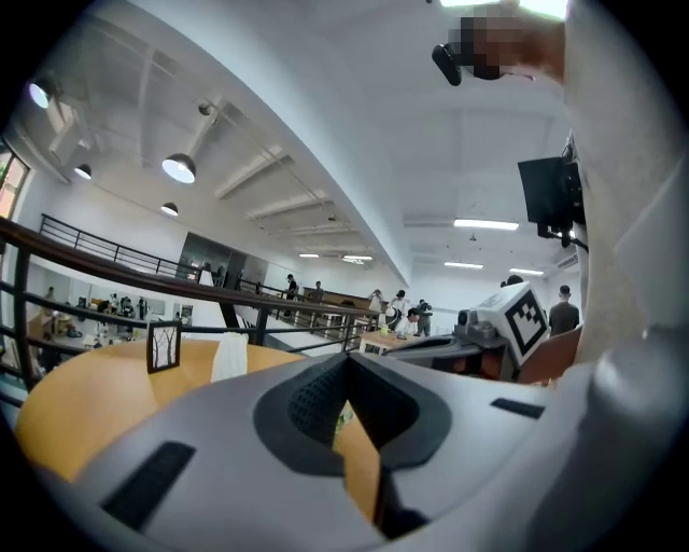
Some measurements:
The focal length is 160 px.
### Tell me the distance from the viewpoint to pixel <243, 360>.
Maybe 26.2 cm.

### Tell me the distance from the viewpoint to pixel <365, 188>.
Maybe 191.9 cm.

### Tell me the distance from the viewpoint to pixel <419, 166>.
Maybe 239.2 cm.

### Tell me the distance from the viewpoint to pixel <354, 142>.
Maybe 160.6 cm.

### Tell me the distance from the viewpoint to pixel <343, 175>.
Maybe 146.2 cm.

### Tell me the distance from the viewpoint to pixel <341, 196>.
Maybe 154.7 cm.

